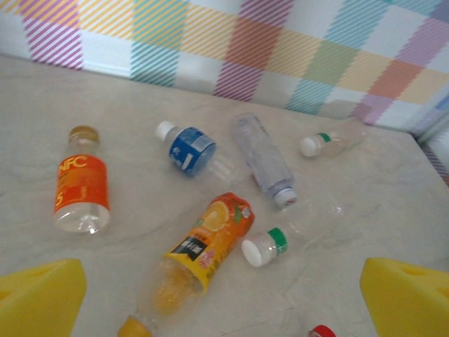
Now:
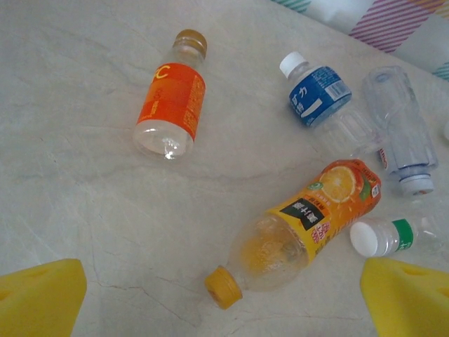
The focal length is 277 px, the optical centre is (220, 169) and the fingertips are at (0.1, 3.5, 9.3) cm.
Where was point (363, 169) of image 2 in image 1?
[232, 199]
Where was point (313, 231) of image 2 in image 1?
[199, 260]
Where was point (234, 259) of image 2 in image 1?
[141, 306]
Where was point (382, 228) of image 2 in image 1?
[260, 240]
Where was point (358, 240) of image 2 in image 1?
[248, 255]
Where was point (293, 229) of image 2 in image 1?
[183, 263]
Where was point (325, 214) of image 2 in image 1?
[207, 243]
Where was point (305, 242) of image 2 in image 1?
[194, 271]
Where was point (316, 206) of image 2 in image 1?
[199, 239]
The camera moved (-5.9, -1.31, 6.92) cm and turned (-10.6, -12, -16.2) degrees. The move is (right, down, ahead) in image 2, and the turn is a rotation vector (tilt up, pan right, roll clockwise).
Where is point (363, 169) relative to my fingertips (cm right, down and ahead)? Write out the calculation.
Match in image 1: (232, 199)
Lens distortion: small
With the camera's turn undone = (232, 199) rotated by (10.6, 12, 16.2) degrees = (289, 159)
Shift in x = 289 - 363 = -74 px
Pixels from centre = 289 - 220 = 69 px
Depth = (focal length * move right - pixels from centre * move ahead) / shift = (277 * (-5.9) - 69 * 6.92) / (-74) = (-1634.3 - 477.48) / (-74) = -2111.78 / (-74) = 28.5 cm
Right of the camera: about 14.9 cm
Down from the camera: about 0.0 cm
From the fingertips = (right, down, depth) - fingertips = (14.9, 0.0, 28.5) - (0.1, 3.5, 9.3) = (14.8, -3.5, 19.2) cm
Would the fingertips close on that exact spot? no
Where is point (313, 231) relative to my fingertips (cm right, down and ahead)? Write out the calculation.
Match in image 1: (199, 260)
Lens distortion: small
With the camera's turn undone = (199, 260) rotated by (10.6, 12, 16.2) degrees = (240, 205)
Shift in x = 240 - 313 = -73 px
Pixels from centre = 240 - 220 = 20 px
Depth = (focal length * move right - pixels from centre * move ahead) / shift = (277 * (-5.9) - 20 * 6.92) / (-73) = (-1634.3 - 138.4) / (-73) = -1772.7 / (-73) = 24.3 cm
Right of the camera = (x - centre x) * depth / focal length = (313 - 220) * 24.3 / 277 = 8.2 cm
Down from the camera = (y - centre y) * depth / focal length = (231 - 169) * 24.3 / 277 = 5.4 cm
From the fingertips = (right, down, depth) - fingertips = (8.2, 5.4, 24.3) - (0.1, 3.5, 9.3) = (8.1, 1.9, 15.0) cm
Would the fingertips close on that exact spot? no
